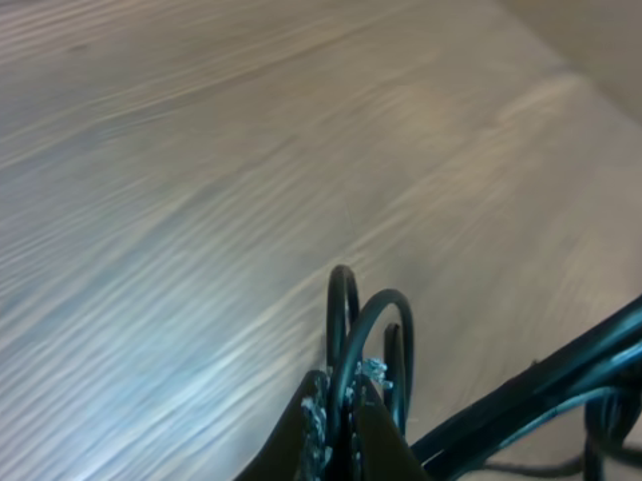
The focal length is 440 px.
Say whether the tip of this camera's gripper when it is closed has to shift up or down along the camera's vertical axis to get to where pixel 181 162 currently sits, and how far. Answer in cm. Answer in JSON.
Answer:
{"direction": "up", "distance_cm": 10.3}

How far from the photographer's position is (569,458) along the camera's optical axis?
0.36 meters

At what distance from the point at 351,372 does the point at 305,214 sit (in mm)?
320

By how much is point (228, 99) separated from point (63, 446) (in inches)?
12.66

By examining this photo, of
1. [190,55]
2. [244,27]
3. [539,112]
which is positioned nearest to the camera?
[190,55]

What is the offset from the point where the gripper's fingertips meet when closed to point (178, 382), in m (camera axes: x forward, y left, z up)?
(0.213, 0.103, -0.065)

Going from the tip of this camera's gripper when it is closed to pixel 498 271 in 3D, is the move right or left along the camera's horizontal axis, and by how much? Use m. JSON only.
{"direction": "right", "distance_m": 0.177}

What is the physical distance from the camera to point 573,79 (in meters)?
0.66

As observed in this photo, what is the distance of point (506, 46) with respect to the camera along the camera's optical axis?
25.31 inches

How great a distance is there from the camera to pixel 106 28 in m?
0.44

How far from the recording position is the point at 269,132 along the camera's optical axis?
0.43 meters

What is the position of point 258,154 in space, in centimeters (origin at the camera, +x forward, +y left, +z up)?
(41.9, 5.9, 8.2)

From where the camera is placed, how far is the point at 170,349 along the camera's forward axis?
0.32 m

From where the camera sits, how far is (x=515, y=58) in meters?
0.63

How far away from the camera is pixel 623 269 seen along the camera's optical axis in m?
0.49

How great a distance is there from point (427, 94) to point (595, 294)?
0.30 m

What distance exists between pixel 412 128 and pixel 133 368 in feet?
1.22

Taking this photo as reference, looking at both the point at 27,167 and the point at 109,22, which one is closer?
the point at 27,167

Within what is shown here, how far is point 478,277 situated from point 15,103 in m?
0.44

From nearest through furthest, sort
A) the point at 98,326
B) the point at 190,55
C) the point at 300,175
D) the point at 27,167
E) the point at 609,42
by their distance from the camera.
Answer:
the point at 98,326
the point at 27,167
the point at 300,175
the point at 190,55
the point at 609,42

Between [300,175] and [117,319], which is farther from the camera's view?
[300,175]

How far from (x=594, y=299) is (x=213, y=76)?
46.7 cm

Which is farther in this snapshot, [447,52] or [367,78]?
[447,52]

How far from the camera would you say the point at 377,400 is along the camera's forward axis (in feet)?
0.26

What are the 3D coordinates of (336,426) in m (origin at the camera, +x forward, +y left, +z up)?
(0.080, -0.003, -0.034)

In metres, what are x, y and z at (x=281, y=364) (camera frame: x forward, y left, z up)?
(0.333, 0.030, -0.094)

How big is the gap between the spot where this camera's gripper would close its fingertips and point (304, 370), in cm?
24.9
